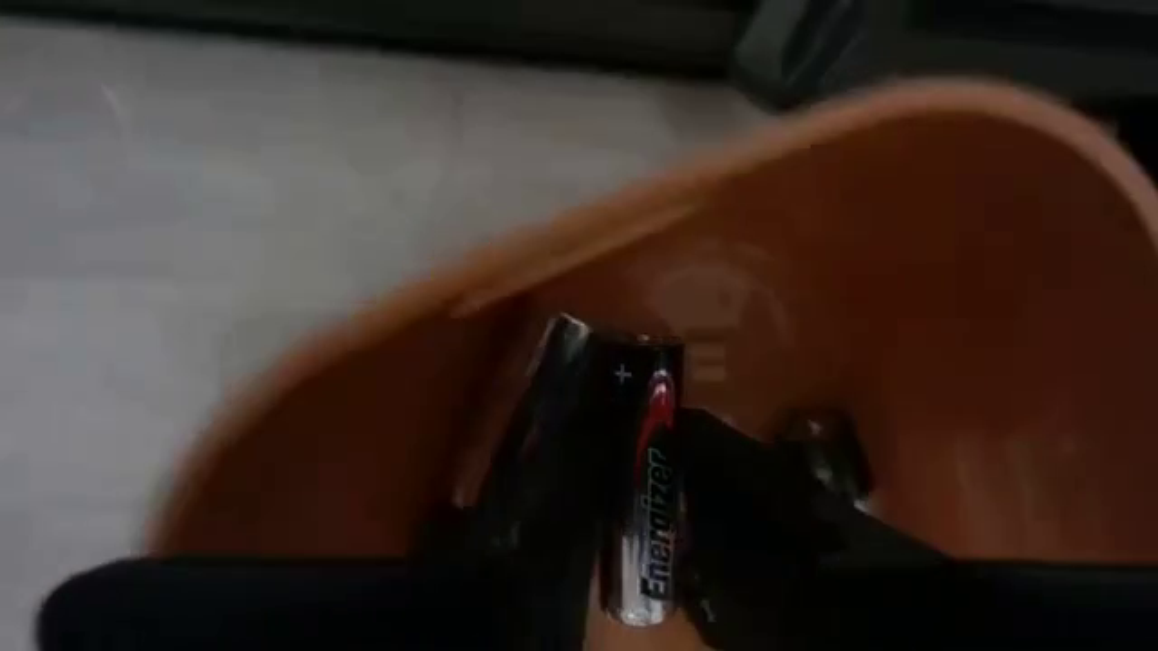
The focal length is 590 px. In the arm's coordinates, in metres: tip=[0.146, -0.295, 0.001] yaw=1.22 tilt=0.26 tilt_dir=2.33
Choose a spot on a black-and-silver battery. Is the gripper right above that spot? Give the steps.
Black-and-silver battery: at (645, 360)
Where the gripper would land: (639, 428)
Error right in the picture ≈ -0.002 m
Error up in the picture ≈ 0.015 m
Picture right, in the arm's axes = (cos(yaw), sin(yaw)) = (cos(1.22), sin(1.22)) = (0.344, 0.939)
Picture up, in the arm's axes = (-sin(yaw), cos(yaw)) = (-0.939, 0.344)
Move = error right × picture right + error up × picture up = -0.002 × (0.344, 0.939) + 0.015 × (-0.939, 0.344) = (-0.015, 0.003) m
Target = tip + move = (0.146, -0.295) + (-0.015, 0.003) = (0.131, -0.292) m
Distance to move = √((-0.015)² + 0.003²) = 0.015 m
Lined up (within 0.02 m)? 0.015 < 0.02, so yes
